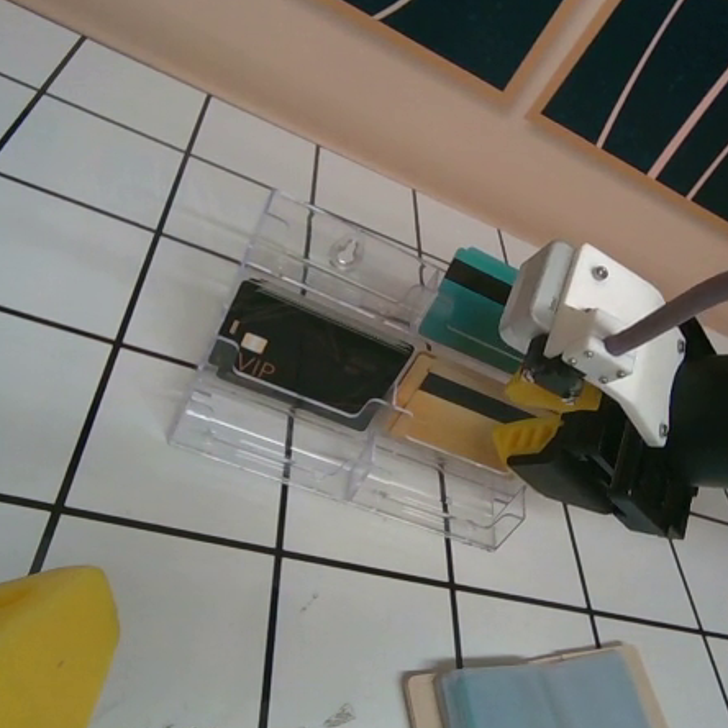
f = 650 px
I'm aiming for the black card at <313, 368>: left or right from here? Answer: left
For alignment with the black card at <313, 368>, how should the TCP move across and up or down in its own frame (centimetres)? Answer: 6.0 centimeters to the left; 7.8 centimeters down
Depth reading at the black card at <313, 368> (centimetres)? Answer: 33.4 centimeters
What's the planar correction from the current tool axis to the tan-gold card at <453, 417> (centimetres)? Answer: 1.3 centimeters to the right; 11.5 centimeters down
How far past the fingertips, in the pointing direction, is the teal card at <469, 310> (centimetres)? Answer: 27.3 centimeters
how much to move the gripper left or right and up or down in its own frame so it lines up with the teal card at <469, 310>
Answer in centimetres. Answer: 2.2 centimeters to the right; 6.4 centimeters down
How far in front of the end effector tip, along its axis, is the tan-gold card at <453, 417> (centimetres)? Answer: 24.1 centimeters
